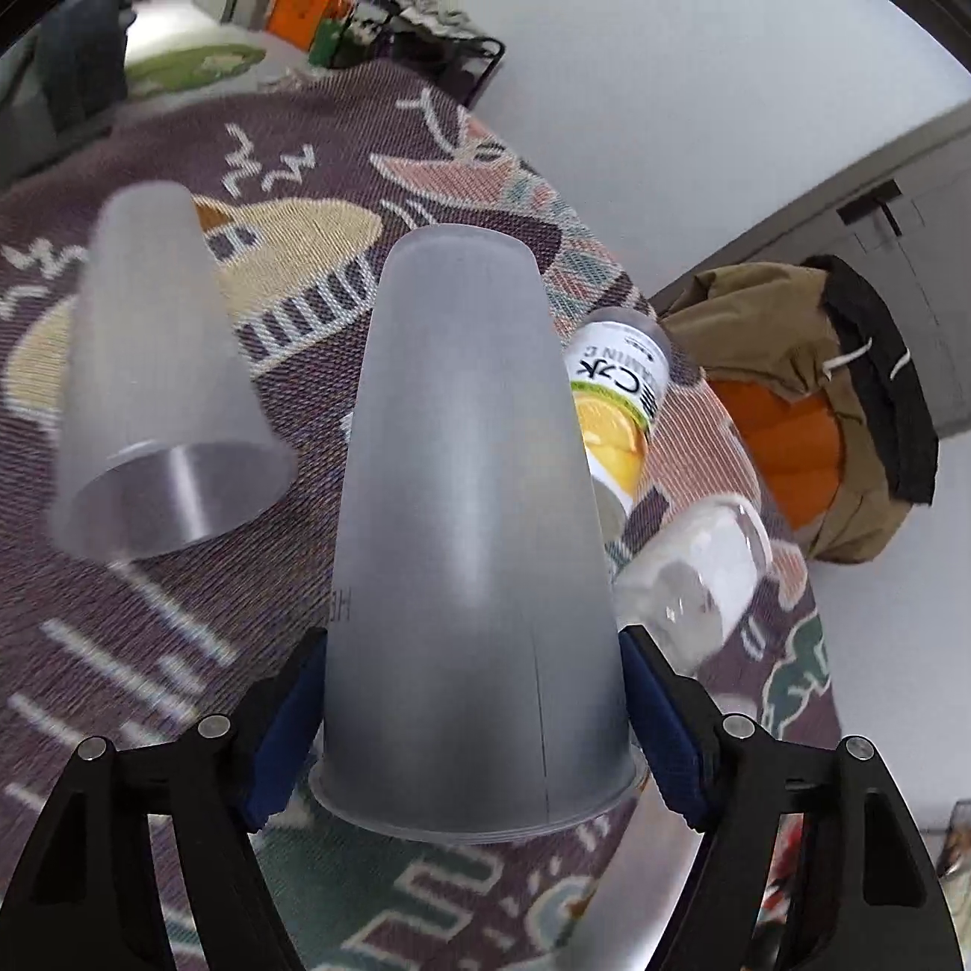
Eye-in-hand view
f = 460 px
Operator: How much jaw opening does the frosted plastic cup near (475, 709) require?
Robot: 6.5 centimetres
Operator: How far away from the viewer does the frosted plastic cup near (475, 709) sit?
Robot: 8.2 centimetres
